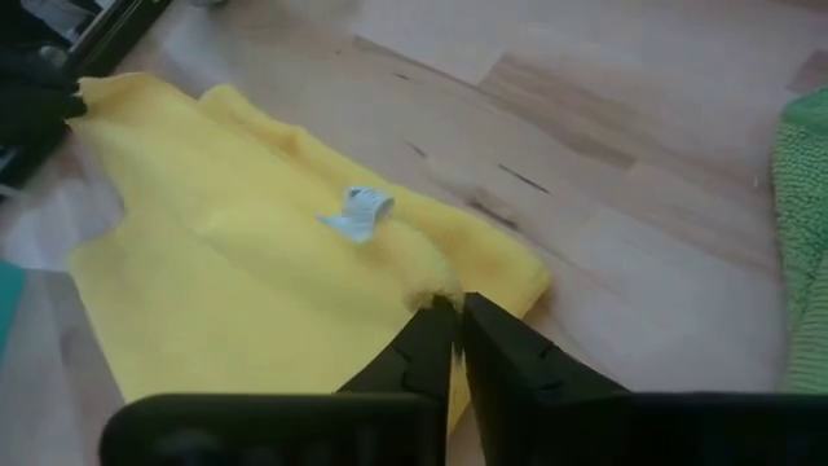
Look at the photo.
Move the end effector until it points at the green towel near 800,154 — how far in each direction, sideways and vertical?
Correction is 0.115 m right and 0.033 m up.

Where does the yellow towel near 246,304 sit, left or right, with respect to the gripper?
Confirmed: left.

Quick check: fingertips to the yellow towel near 246,304, along the approach axis, how far?
Around 0.101 m forward.

Measured only along the gripper's pointing direction, how far away from the fingertips is the green towel near 800,154?
Roughly 0.041 m ahead of the tips.

